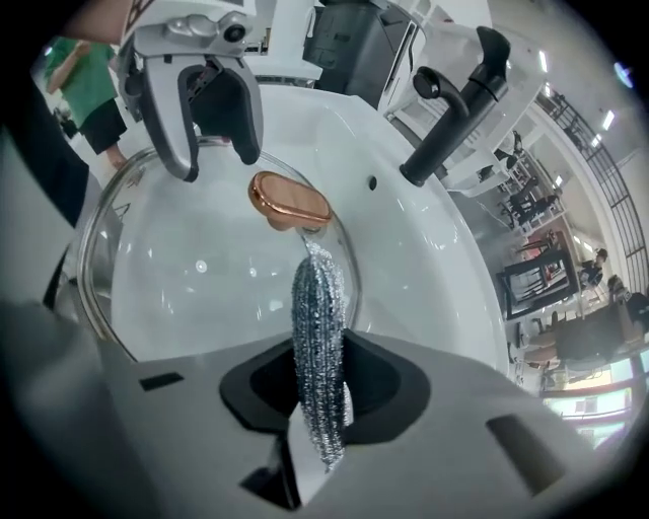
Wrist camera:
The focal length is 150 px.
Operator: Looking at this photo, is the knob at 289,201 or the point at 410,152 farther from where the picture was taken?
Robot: The point at 410,152
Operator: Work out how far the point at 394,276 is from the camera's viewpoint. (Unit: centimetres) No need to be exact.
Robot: 19 cm
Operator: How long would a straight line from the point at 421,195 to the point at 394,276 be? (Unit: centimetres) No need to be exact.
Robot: 12 cm
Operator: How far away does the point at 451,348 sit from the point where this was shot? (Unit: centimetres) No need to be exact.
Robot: 12 cm
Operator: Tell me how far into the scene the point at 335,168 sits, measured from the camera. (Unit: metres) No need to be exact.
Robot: 0.28 m
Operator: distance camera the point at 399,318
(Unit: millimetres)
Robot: 181 mm
